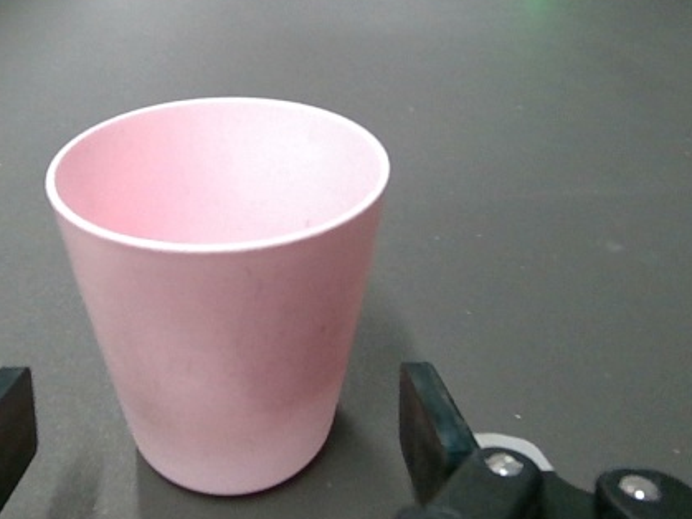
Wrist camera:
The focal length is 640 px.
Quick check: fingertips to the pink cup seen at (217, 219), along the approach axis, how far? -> 26mm
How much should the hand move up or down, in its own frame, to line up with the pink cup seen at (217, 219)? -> Up 45mm
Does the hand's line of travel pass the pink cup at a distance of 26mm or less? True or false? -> False
